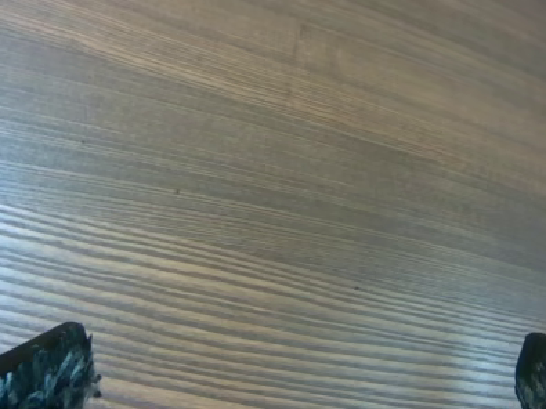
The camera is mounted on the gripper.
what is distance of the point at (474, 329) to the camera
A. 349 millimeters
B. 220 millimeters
A. 349 millimeters
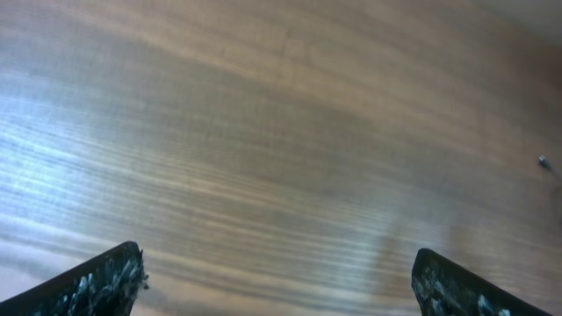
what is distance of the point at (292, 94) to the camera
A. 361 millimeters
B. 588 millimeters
A. 361 millimeters
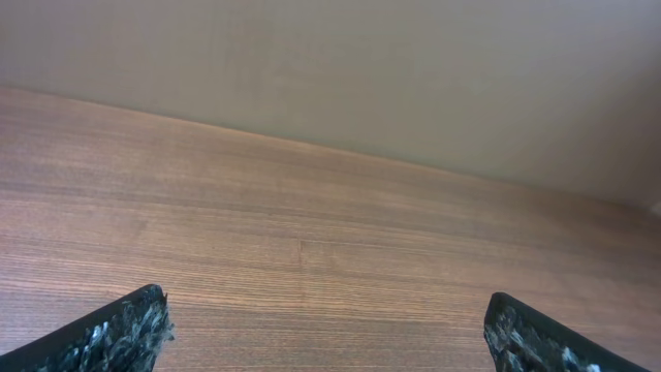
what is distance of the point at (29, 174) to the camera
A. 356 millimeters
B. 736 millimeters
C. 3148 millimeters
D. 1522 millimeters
A. 356 millimeters
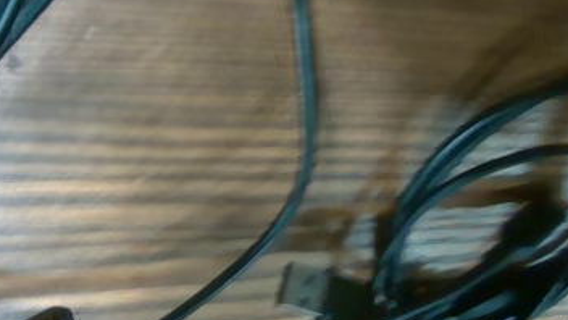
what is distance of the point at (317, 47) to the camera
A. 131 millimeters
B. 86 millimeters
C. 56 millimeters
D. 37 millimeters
A. 131 millimeters
